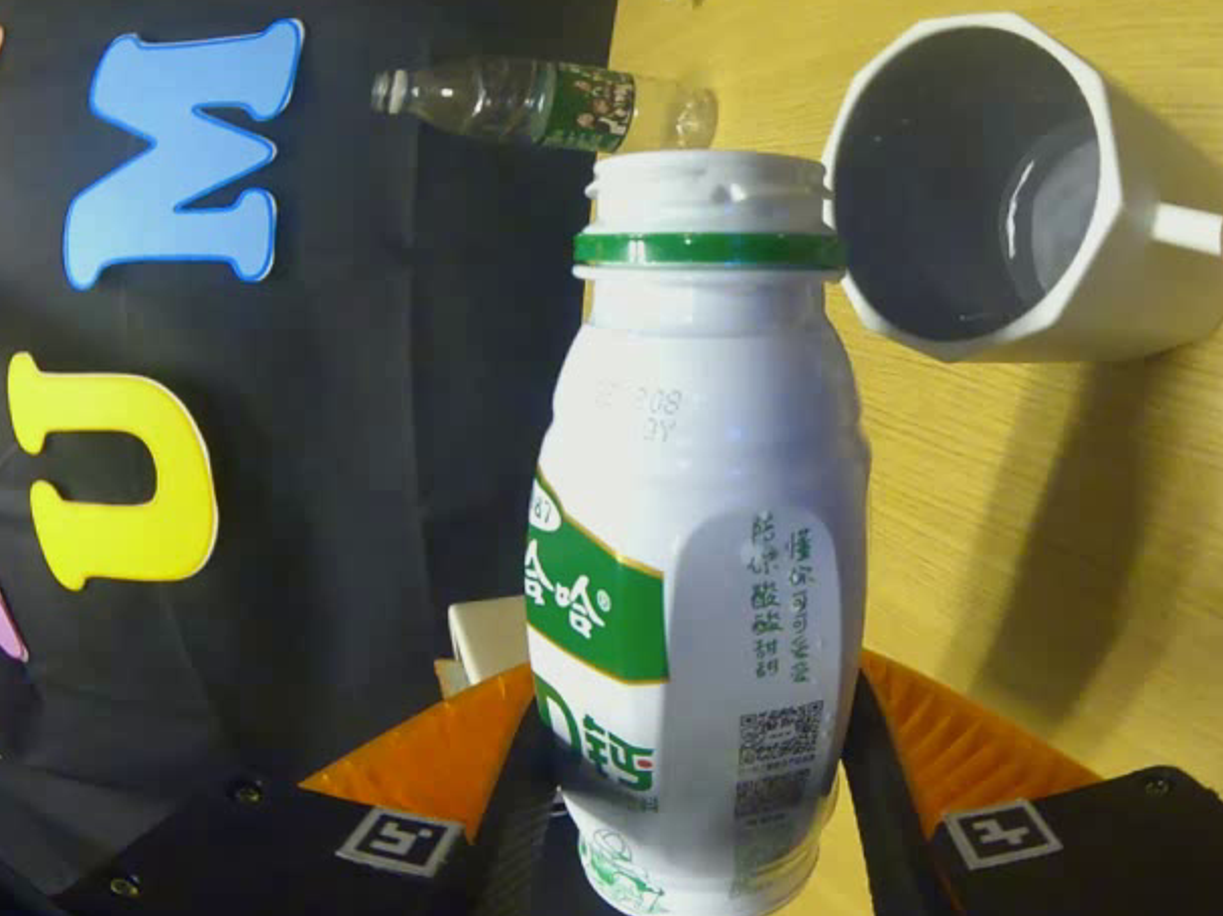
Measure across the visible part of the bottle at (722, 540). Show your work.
True span ≈ 4.9 cm
Endpoints: (528, 534), (865, 546)
Apparent span = √((865 − 528)² + (546 − 534)²) = 337 px
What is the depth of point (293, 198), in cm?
57.5
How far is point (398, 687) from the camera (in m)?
0.679
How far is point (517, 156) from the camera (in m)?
0.680
